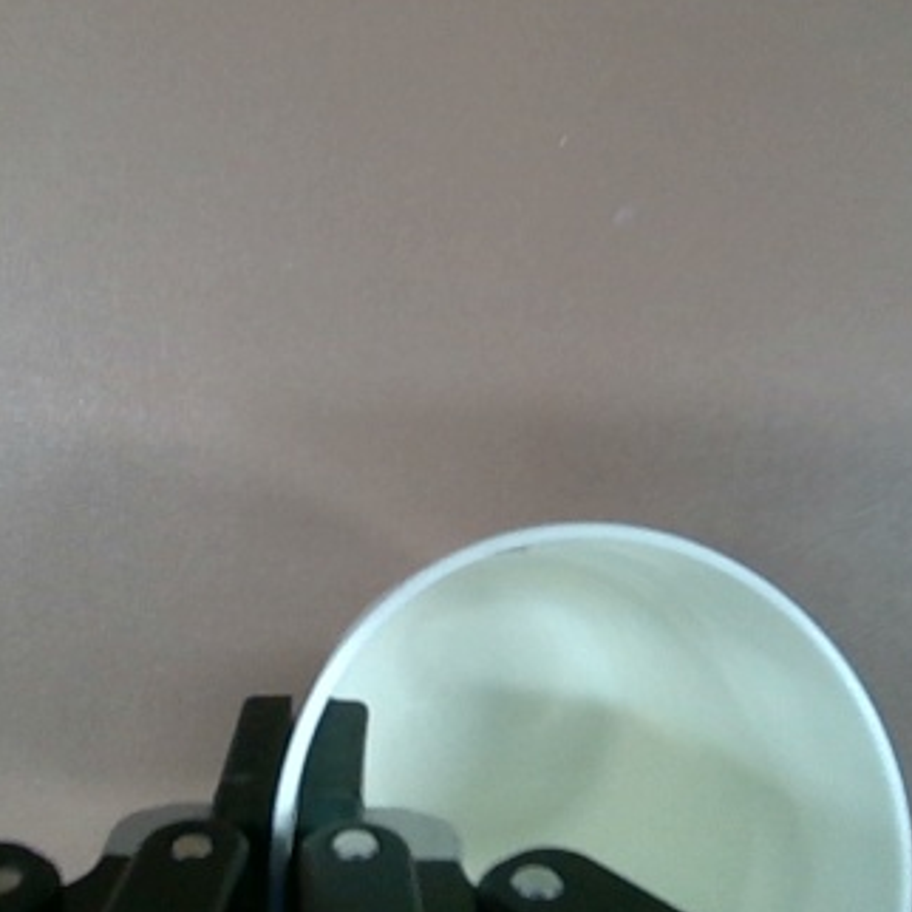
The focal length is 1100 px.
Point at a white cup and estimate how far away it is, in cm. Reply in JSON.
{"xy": [601, 689], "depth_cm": 19.0}
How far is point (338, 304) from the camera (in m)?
0.253
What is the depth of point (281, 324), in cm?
25.3
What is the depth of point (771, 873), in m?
0.156
